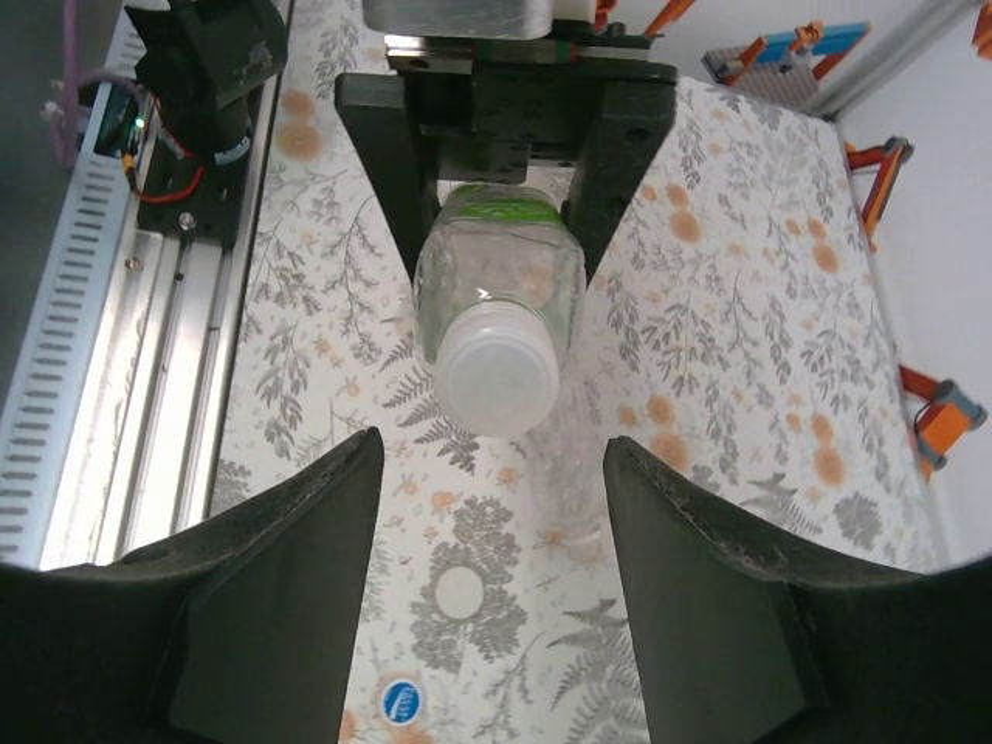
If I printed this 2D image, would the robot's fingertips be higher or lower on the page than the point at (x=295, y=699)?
The robot's fingertips are higher in the 2D image.

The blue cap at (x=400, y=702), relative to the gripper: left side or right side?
Hmm, left.

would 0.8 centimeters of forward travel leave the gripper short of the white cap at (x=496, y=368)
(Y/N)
Y

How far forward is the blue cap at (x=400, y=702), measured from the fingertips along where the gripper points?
About 1.1 centimeters, forward only.

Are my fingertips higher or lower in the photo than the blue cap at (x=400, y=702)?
The fingertips are higher in the photo.

